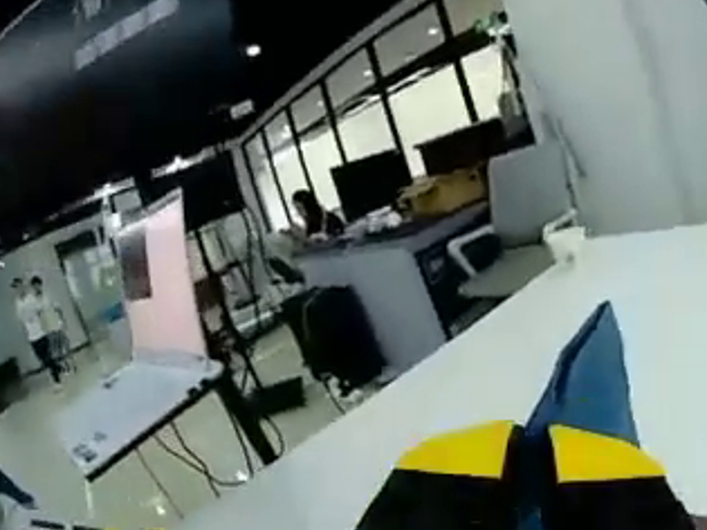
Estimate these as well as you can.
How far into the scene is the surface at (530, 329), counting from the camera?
Around 0.69m.
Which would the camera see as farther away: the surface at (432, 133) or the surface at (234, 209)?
The surface at (432, 133).
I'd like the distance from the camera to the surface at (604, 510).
Around 0.07m.
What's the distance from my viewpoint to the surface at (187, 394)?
Around 0.60m.
